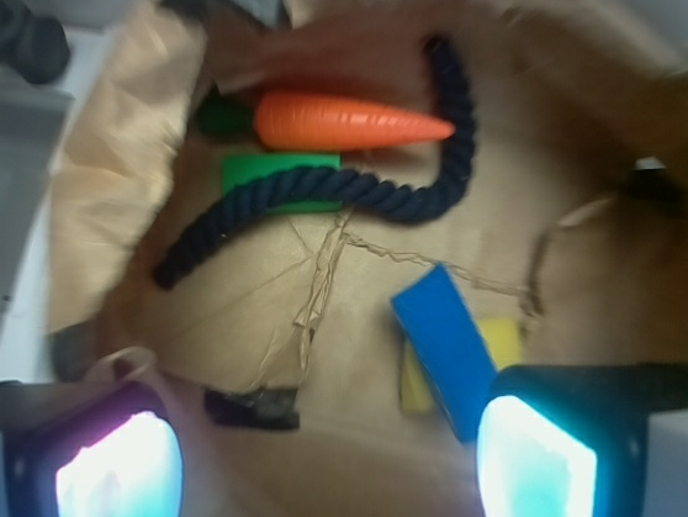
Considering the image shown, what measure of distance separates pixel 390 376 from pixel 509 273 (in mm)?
83

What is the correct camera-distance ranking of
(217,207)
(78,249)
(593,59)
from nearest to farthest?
1. (78,249)
2. (593,59)
3. (217,207)

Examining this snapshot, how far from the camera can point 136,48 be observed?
0.109 m

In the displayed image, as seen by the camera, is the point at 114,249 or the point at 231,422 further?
the point at 231,422

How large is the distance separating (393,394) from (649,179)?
17.2 cm

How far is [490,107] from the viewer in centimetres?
21.5

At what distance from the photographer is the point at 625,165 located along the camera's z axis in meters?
0.215

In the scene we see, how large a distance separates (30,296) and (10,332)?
23mm

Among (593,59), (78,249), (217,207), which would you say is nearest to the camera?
(78,249)

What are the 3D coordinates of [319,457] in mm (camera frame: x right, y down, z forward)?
(-12, 100, 200)

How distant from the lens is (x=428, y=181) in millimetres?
223

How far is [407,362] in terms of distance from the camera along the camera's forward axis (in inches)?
7.53

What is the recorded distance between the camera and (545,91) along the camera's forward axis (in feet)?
0.635

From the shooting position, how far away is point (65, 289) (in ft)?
0.321

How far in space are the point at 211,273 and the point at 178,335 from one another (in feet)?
0.120

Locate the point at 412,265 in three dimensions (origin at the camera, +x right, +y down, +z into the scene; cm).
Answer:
(3.6, 0.4, 21.8)

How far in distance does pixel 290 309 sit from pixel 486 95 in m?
0.147

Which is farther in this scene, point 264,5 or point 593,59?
point 593,59

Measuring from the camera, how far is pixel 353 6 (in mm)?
135

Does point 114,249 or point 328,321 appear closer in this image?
point 114,249

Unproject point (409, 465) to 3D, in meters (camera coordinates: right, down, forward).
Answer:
(0.033, 0.103, 0.201)

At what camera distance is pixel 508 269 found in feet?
0.721

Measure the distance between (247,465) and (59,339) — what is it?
13.4cm
